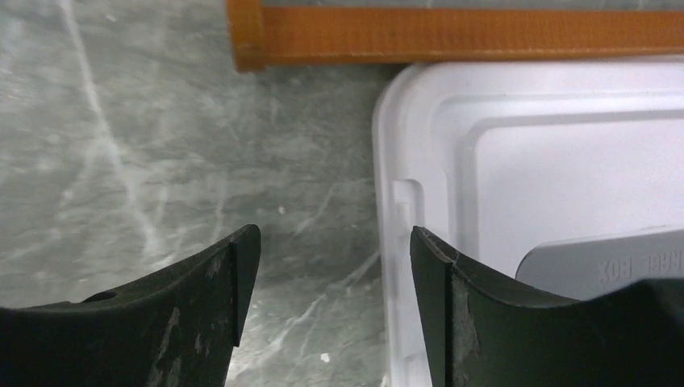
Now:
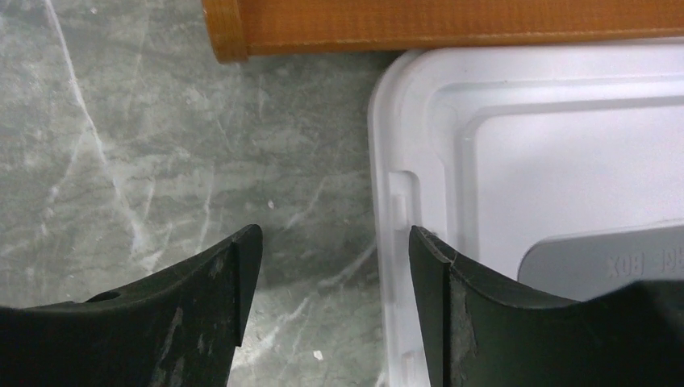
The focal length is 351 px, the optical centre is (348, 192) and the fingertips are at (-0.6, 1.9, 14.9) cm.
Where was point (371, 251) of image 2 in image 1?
[377, 255]
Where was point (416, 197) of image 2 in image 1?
[419, 204]
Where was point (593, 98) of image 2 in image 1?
[587, 111]
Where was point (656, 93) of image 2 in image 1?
[645, 108]
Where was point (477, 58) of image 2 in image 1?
[479, 72]
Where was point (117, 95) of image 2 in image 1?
[131, 101]
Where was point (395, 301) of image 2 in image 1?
[399, 305]
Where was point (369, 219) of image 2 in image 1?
[376, 225]
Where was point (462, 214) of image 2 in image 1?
[463, 221]
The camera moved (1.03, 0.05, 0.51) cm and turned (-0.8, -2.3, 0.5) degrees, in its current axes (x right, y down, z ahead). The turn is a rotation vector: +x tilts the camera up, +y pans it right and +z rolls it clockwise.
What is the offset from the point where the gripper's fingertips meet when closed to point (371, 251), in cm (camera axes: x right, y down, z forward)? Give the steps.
In image 1: (377, 255)
Lens distortion: small
With the camera's turn undone = (377, 255) rotated by (0.8, 2.3, -0.5) degrees = (392, 250)
Disparity in x = 392 - 371 = 21 px
Pixels from centre = 392 - 348 = 44 px
Depth = (focal length · move right - pixels from centre · move ahead) / disparity = (351 · 1.03 - 44 · 0.51) / 21 = (361.53 - 22.44) / 21 = 339.09 / 21 = 16.1 cm
Right of the camera = (x - centre x) · depth / focal length = (371 - 348) · 16.1 / 351 = 1.1 cm
Down from the camera = (y - centre y) · depth / focal length = (251 - 192) · 16.1 / 351 = 2.7 cm
From the fingertips = (right, down, depth) - fingertips = (1.1, 2.7, 16.1) - (-0.6, 1.9, 14.9) = (1.7, 0.8, 1.2) cm
Between the fingers? maybe
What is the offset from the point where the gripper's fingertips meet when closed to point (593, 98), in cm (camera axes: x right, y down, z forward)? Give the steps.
In image 1: (587, 111)
Lens distortion: small
With the camera's turn undone = (587, 111) rotated by (0.8, 2.3, -0.5) degrees = (608, 101)
Disparity in x = 608 - 593 = 15 px
Pixels from centre = 608 - 348 = 260 px
Depth = (focal length · move right - pixels from centre · move ahead) / disparity = (351 · 1.03 - 260 · 0.51) / 15 = (361.53 - 132.6) / 15 = 228.93 / 15 = 15.3 cm
Right of the camera = (x - centre x) · depth / focal length = (593 - 348) · 15.3 / 351 = 10.7 cm
Down from the camera = (y - centre y) · depth / focal length = (98 - 192) · 15.3 / 351 = -4.1 cm
From the fingertips = (right, down, depth) - fingertips = (10.7, -4.1, 15.3) - (-0.6, 1.9, 14.9) = (11.3, -6.0, 0.4) cm
Between the fingers? no
